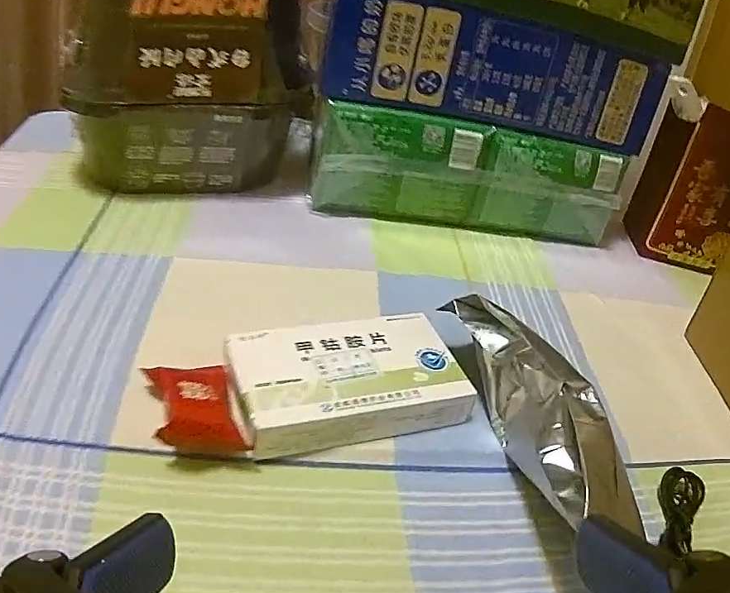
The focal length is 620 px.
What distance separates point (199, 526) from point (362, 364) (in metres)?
0.122

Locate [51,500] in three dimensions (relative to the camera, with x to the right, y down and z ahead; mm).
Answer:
(-148, 92, 250)

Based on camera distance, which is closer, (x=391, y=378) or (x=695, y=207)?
(x=391, y=378)

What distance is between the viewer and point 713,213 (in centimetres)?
50.9

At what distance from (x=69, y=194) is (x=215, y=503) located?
326mm

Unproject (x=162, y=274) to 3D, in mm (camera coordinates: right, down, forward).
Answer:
(-138, -17, 406)

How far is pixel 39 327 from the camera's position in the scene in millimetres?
341

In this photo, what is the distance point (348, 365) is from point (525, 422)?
98 mm

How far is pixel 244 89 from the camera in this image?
443 millimetres

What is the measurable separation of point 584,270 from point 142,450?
1.268 feet

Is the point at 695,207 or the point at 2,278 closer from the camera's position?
the point at 2,278

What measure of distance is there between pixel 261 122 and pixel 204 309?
0.169 meters

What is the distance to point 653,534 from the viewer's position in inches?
11.45

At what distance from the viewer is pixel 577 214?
0.522 metres

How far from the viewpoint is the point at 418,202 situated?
50.3 cm

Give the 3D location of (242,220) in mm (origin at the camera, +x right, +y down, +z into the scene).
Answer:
(-96, -61, 479)

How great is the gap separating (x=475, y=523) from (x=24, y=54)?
4.976 ft

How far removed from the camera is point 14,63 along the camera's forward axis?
126.9cm

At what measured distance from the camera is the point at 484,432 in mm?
335

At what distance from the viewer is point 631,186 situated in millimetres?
592

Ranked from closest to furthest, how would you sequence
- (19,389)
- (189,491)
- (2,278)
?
(189,491) < (19,389) < (2,278)

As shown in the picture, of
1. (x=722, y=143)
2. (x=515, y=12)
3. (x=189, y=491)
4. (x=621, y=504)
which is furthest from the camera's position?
(x=722, y=143)
